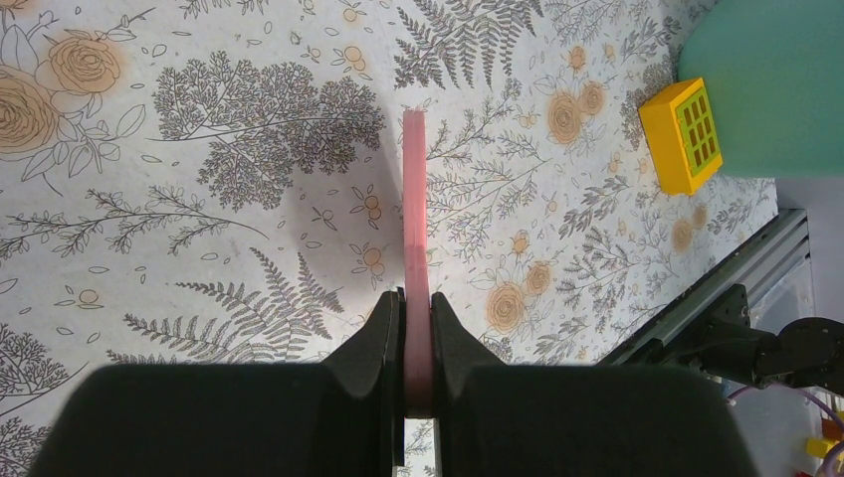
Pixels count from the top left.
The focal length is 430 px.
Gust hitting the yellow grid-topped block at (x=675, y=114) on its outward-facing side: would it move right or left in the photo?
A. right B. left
B
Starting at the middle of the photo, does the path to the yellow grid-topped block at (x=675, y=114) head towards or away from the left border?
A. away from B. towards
A
